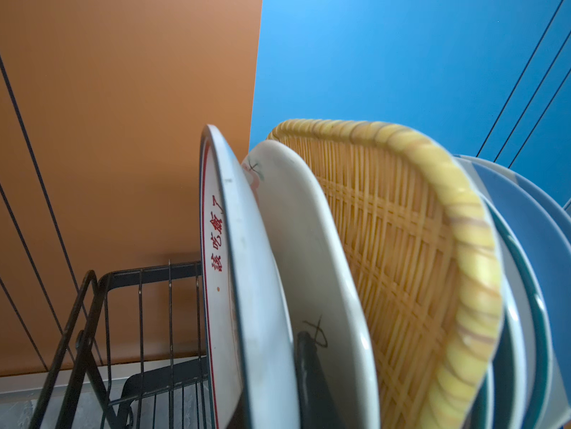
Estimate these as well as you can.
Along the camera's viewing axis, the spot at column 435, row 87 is 10.9 inches out.
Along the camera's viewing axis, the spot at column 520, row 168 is 14.6 inches out.
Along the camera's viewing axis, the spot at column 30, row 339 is 13.5 inches out.
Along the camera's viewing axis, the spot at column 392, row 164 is 3.7 inches out.
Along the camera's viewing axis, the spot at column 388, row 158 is 3.8 inches out.
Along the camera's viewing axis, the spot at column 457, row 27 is 9.8 inches out.
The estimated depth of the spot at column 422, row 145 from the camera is 3.3 inches.
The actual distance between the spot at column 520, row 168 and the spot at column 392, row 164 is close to 16.9 inches.
